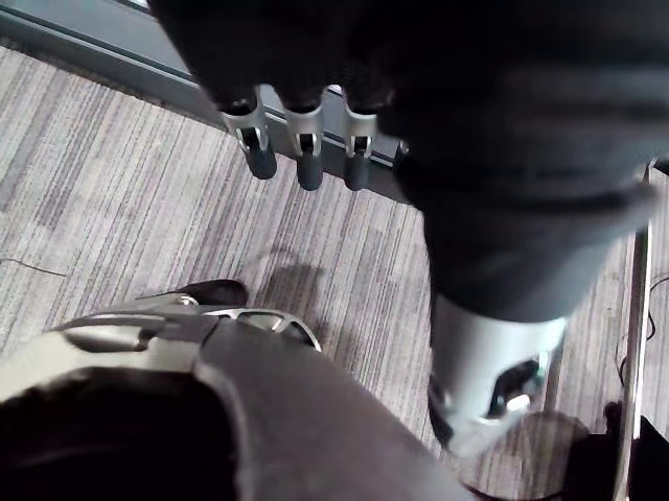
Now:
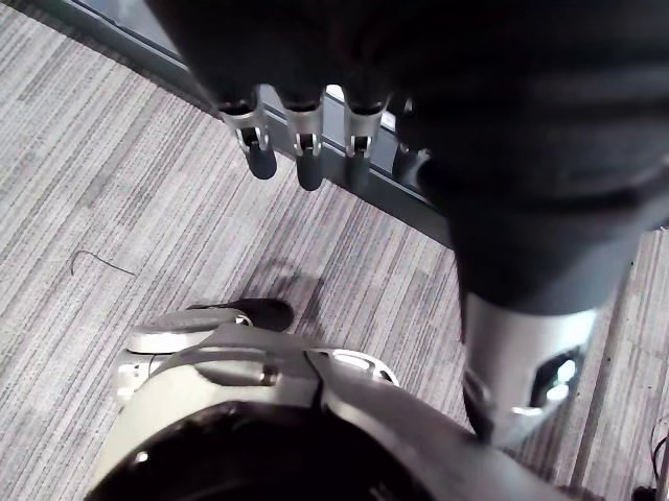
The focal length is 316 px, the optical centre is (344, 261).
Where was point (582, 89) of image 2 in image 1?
on the gripper
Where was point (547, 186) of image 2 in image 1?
on the gripper
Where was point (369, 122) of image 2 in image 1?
on the gripper
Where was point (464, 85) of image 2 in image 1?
on the gripper
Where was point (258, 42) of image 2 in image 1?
on the gripper
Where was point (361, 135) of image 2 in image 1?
on the gripper
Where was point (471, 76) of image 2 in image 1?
on the gripper
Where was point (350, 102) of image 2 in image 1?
on the gripper
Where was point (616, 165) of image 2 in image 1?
on the gripper
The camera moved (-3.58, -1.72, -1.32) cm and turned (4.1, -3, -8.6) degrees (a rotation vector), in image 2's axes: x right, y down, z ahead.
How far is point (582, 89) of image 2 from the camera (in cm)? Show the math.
Match in image 1: it moves with the camera, so can't triangulate
Estimated depth: about 4.4 cm
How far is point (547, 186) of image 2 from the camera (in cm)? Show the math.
Match in image 1: it moves with the camera, so can't triangulate
Estimated depth: about 5.0 cm
